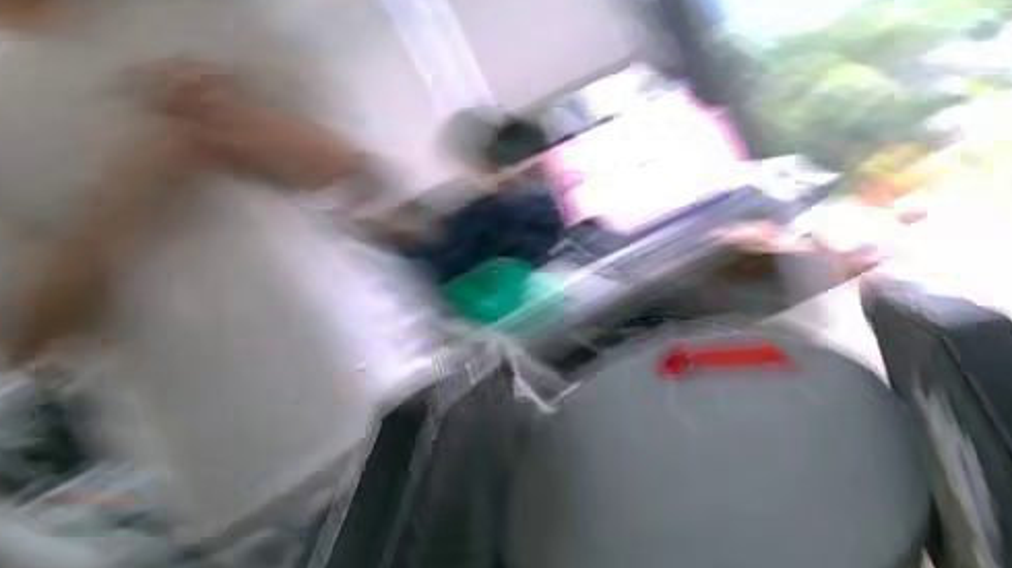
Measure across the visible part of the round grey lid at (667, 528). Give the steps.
Real size ≈ 4.3 cm
Opposite edges: (507, 528), (926, 528)
Size in the image = 926 - 507 = 419 px
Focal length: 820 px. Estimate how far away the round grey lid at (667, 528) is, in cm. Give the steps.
Distance from the camera = focal length × real size / size in the image = 820 × 4.3 / 419 = 8.4 cm
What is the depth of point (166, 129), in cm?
93.9
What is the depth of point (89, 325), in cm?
97.4
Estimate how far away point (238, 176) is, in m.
0.971
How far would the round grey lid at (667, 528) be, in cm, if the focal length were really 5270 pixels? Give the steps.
Distance from the camera = focal length × real size / size in the image = 5270 × 4.3 / 419 = 54.1 cm
